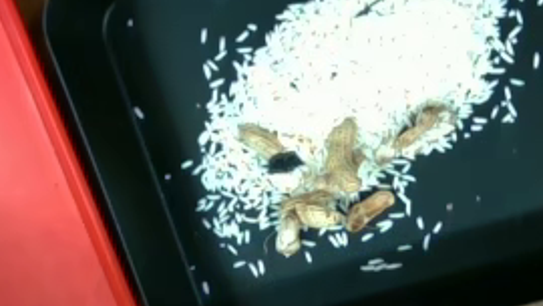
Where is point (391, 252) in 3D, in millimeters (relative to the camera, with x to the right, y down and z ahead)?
(56, 47, 301)

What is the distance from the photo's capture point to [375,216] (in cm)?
30.0

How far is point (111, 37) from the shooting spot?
304mm

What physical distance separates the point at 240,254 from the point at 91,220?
0.072m

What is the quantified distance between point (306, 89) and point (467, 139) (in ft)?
0.245

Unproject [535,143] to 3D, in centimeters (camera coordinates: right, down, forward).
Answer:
(11.6, -0.3, 28.9)

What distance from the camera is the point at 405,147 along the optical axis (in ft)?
0.955

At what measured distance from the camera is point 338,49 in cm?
29.2

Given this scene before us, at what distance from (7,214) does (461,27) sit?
0.231 m

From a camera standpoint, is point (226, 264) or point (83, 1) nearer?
point (83, 1)

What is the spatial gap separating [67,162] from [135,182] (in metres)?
0.033

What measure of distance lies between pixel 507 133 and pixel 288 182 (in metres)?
0.099

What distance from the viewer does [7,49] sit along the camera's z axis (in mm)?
312

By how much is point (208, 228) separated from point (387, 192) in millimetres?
86

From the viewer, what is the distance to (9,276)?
0.326m

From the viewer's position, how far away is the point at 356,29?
0.953 ft

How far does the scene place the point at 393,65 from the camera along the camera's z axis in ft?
0.949

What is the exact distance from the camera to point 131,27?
0.997 feet

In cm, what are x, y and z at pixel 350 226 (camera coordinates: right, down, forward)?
(3.7, 3.4, 30.0)
